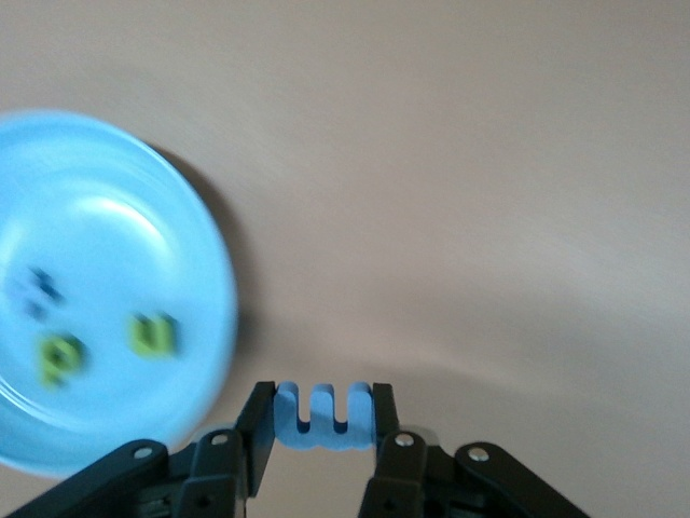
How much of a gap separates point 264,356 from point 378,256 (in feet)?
0.293

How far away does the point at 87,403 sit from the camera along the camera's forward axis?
0.823 feet

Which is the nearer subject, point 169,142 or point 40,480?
point 169,142

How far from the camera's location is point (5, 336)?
254 millimetres

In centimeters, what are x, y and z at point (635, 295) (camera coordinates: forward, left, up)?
(23.0, -15.9, -1.7)

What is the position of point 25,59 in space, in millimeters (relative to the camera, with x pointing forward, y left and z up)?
(245, 190, 120)

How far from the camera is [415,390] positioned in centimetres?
24.2

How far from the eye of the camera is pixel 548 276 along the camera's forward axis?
232 mm

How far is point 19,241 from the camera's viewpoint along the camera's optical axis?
248mm

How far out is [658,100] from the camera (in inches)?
8.75

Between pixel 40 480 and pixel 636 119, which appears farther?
pixel 40 480

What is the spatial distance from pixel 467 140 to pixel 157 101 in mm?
179

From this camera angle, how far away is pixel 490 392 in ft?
0.784

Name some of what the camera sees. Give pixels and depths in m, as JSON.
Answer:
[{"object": "blue plate", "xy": [108, 183], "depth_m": 0.240}, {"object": "blue letter", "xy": [323, 418], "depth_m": 0.147}]

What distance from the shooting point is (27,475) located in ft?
0.863

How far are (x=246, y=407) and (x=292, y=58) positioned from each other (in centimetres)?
18.9

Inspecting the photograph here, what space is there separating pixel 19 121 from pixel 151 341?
0.136 m

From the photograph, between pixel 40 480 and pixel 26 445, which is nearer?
pixel 26 445
